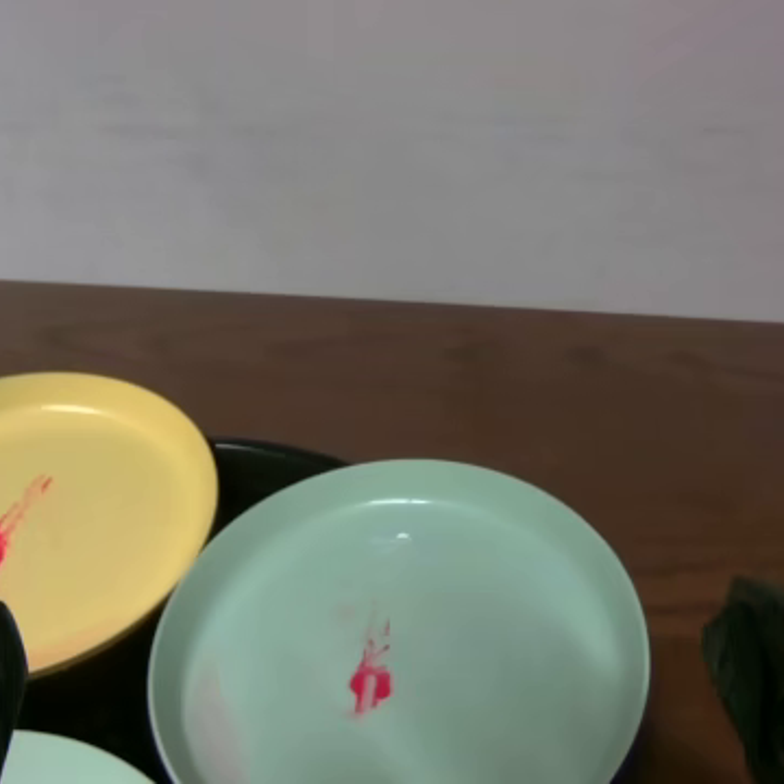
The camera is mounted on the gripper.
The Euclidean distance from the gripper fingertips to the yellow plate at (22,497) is thirty centimetres.
